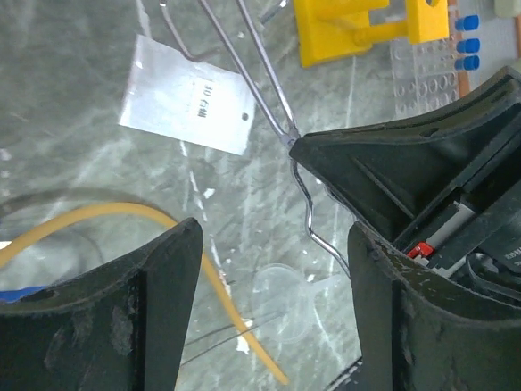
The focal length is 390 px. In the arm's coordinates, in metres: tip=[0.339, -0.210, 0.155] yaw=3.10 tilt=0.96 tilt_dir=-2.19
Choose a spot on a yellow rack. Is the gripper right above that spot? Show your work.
Yellow rack: at (350, 6)
Where the gripper would land: (149, 181)
Error right in the image: about 0.139 m
Error up in the image: about 0.130 m
Image right, in the arm's axes = (cos(yaw), sin(yaw)) = (cos(3.10), sin(3.10)) = (-0.999, 0.042)
Image up, in the arm's axes = (-sin(yaw), cos(yaw)) = (-0.042, -0.999)
Move = error right * image right + error up * image up = 0.139 * (-0.999, 0.042) + 0.130 * (-0.042, -0.999) = (-0.144, -0.124) m
Target = tip + move = (0.339, -0.210) + (-0.144, -0.124) = (0.195, -0.334) m
Length of the move = sqrt((-0.144)^2 + (-0.124)^2) = 0.190 m
Lined up (within 0.02 m)? 0.190 >= 0.02, so no
